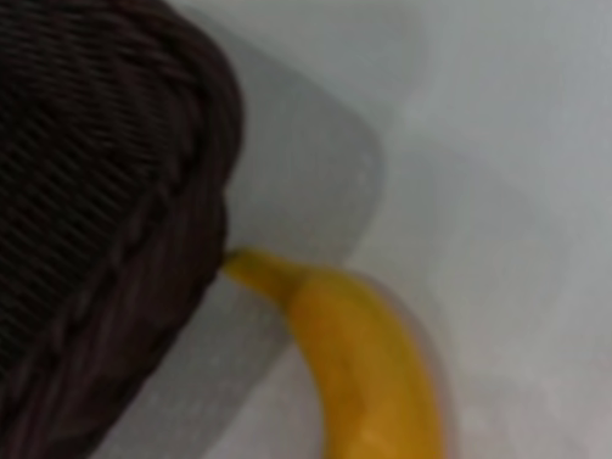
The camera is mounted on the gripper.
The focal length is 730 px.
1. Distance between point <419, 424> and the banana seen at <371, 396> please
1.7 cm
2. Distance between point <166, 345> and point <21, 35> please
11.9 cm
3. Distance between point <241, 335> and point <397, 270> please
6.1 cm
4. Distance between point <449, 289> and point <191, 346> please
9.5 cm
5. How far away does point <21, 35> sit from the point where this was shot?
26.5 cm
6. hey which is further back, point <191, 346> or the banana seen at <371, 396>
Point <191, 346>
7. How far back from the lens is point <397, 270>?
26.5 cm
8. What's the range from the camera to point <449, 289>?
25.9 cm
